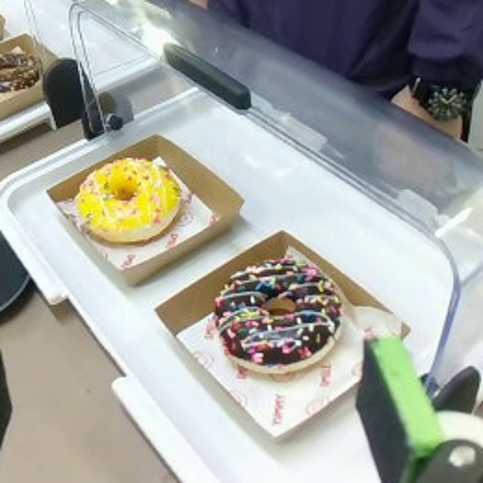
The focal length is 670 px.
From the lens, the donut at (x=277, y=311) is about 460 millimeters away.
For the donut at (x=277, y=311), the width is 90 millimeters.
